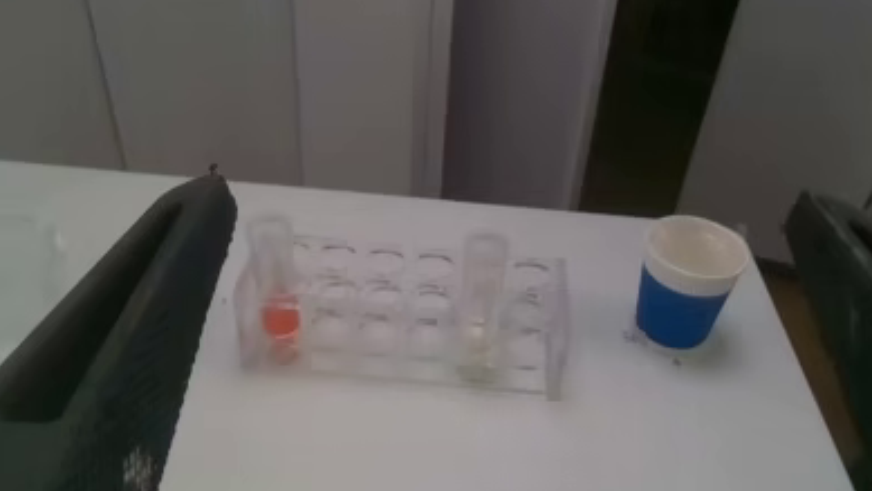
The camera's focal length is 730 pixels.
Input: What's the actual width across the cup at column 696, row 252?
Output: Around 0.063 metres across.
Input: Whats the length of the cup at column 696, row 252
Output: It's about 0.101 metres long.
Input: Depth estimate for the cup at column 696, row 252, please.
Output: The cup at column 696, row 252 sits about 0.556 metres away.
